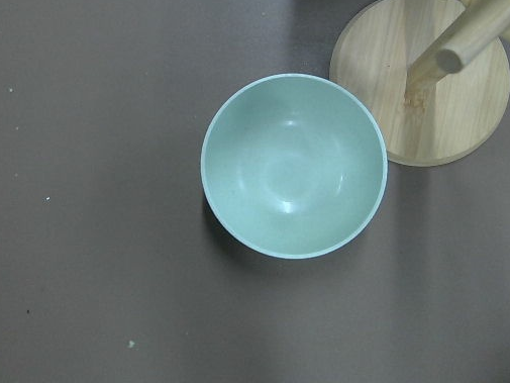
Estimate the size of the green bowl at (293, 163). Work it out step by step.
Real size ≈ 13.3 cm
Opposite edges: (201, 166), (386, 166)
Size in the image = 386 - 201 = 185 px
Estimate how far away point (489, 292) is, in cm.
37.1
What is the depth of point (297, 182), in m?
0.380
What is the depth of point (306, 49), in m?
0.405
